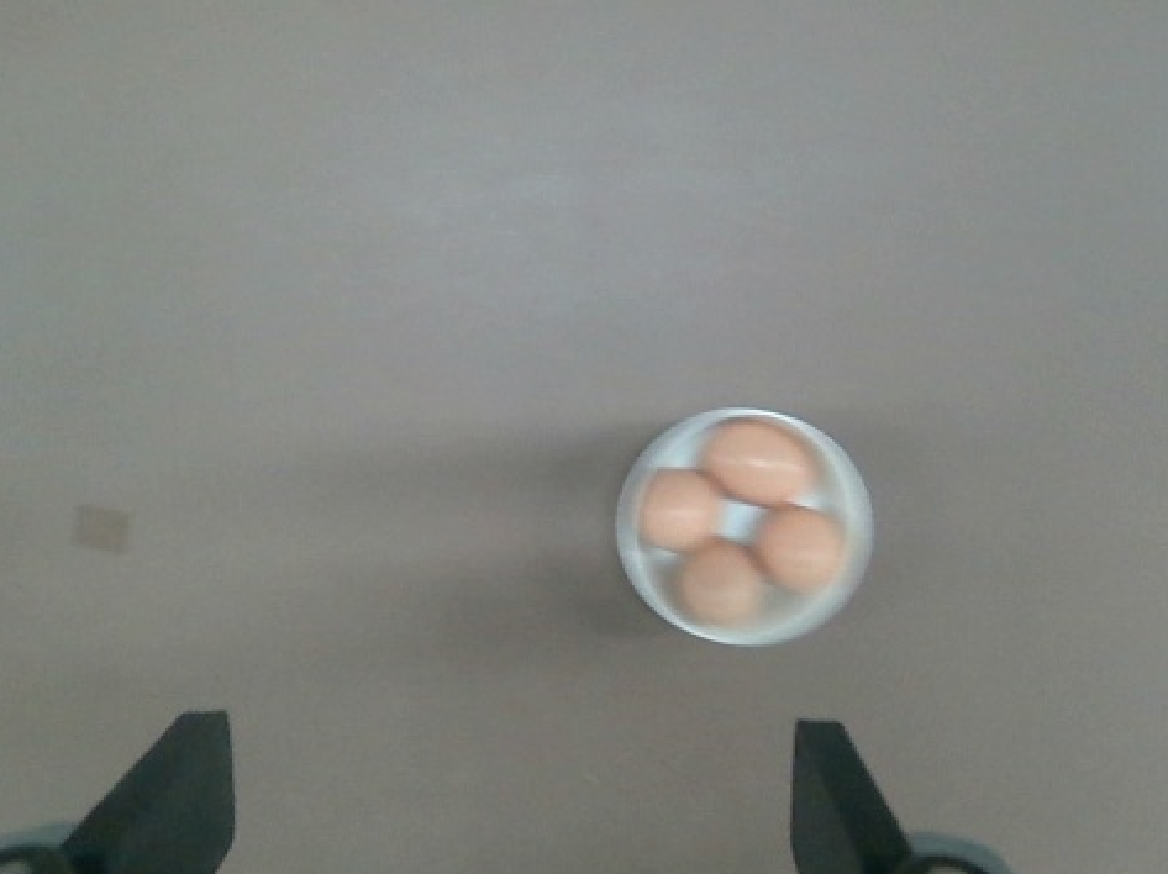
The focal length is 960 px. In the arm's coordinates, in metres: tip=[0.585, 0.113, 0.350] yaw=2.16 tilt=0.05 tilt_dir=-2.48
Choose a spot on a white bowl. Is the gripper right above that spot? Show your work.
White bowl: pixel (788, 615)
Spot straight below the gripper: (560, 461)
Error right in the image ~ 0.113 m
Error up in the image ~ -0.073 m
Image right, in the arm's axes = (cos(yaw), sin(yaw)) = (cos(2.16), sin(2.16)) = (-0.556, 0.831)
Image up, in the arm's axes = (-sin(yaw), cos(yaw)) = (-0.831, -0.556)
Move = error right * image right + error up * image up = 0.113 * (-0.556, 0.831) + (-0.073) * (-0.831, -0.556) = (-0.002, 0.134) m
Goal = tip + move = (0.585, 0.113) + (-0.002, 0.134) = (0.583, 0.247) m
Distance to move = sqrt((-0.002)**2 + 0.134**2) = 0.134 m
Lined up (within 0.02 m)? 0.134 >= 0.02, so no
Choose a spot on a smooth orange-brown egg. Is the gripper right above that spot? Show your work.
Smooth orange-brown egg: pixel (756, 460)
Spot straight below the gripper: (560, 461)
Error right in the image ~ 0.097 m
Error up in the image ~ 0.005 m
Image right, in the arm's axes = (cos(yaw), sin(yaw)) = (cos(2.16), sin(2.16)) = (-0.556, 0.831)
Image up, in the arm's axes = (-sin(yaw), cos(yaw)) = (-0.831, -0.556)
Move = error right * image right + error up * image up = 0.097 * (-0.556, 0.831) + 0.005 * (-0.831, -0.556) = (-0.058, 0.078) m
Goal = tip + move = (0.585, 0.113) + (-0.058, 0.078) = (0.527, 0.191) m
Distance to move = sqrt((-0.058)**2 + 0.078**2) = 0.097 m
Lined up (within 0.02 m)? 0.097 >= 0.02, so no
